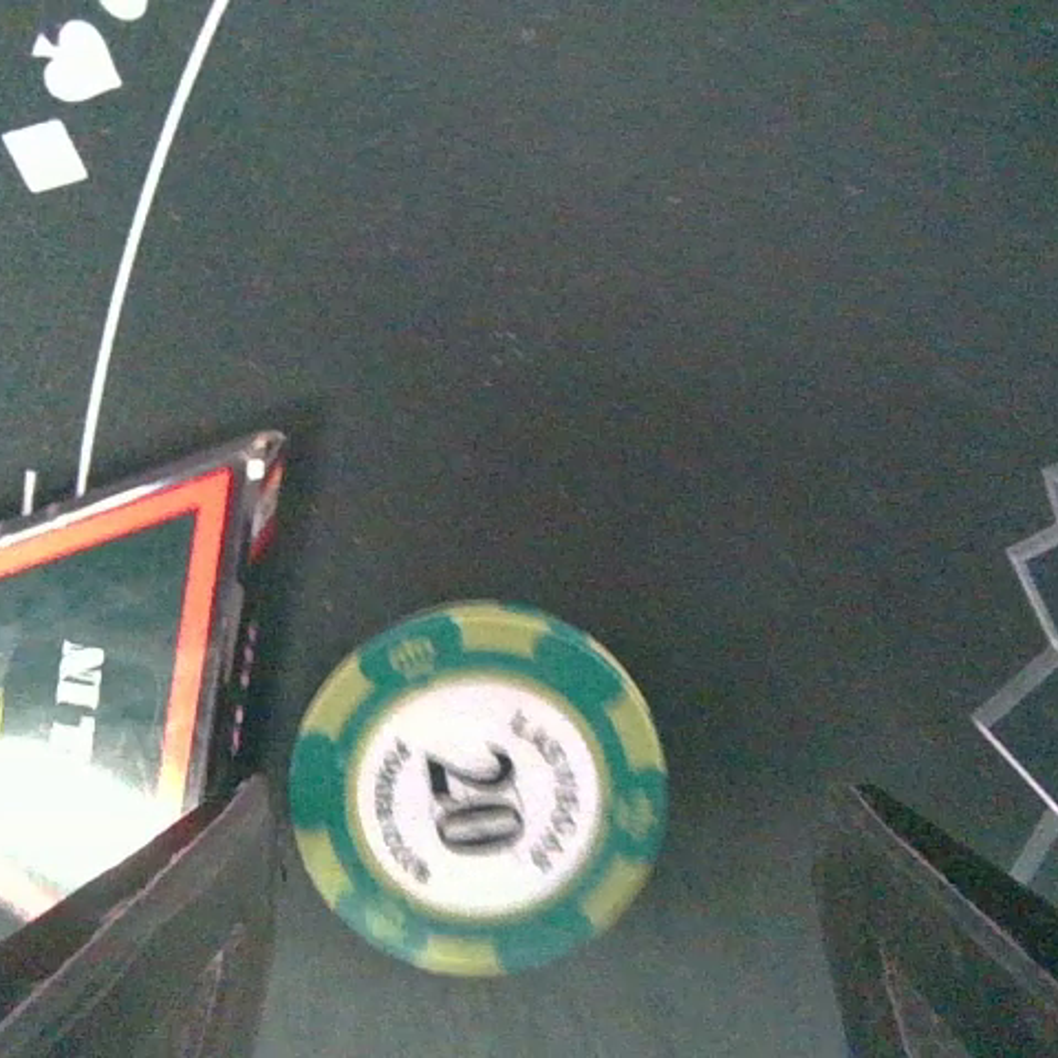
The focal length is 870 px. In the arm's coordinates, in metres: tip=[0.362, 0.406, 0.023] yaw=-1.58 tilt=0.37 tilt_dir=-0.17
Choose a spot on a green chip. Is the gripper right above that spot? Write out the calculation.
Green chip: at (477, 776)
Where the gripper would land: (549, 832)
Error right in the picture ≈ -0.008 m
Error up in the picture ≈ 0.008 m
Picture right, in the arm's axes = (cos(yaw), sin(yaw)) = (cos(-1.58), sin(-1.58)) = (-0.009, -1.000)
Picture up, in the arm's axes = (-sin(yaw), cos(yaw)) = (1.000, -0.009)
Move = error right × picture right + error up × picture up = -0.008 × (-0.009, -1.000) + 0.008 × (1.000, -0.009) = (0.008, 0.008) m
Target = tip + move = (0.362, 0.406) + (0.008, 0.008) = (0.370, 0.414) m
Length of the move = √(0.008² + 0.008²) = 0.011 m
Lined up (within 0.02 m)? 0.011 < 0.02, so yes
